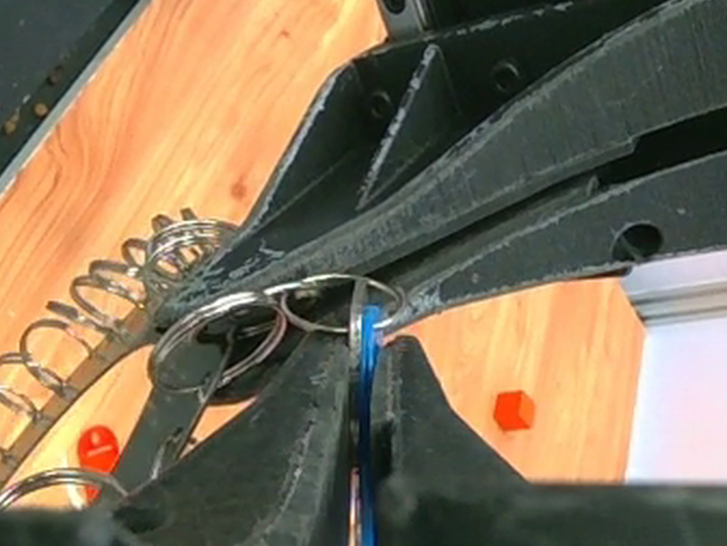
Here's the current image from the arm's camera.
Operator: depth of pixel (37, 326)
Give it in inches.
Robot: 17.8in
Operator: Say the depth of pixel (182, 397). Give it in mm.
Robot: 151mm
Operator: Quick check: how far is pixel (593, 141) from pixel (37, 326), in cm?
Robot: 35.8cm
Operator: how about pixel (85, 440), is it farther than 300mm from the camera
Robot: yes
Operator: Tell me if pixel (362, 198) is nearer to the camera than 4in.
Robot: no
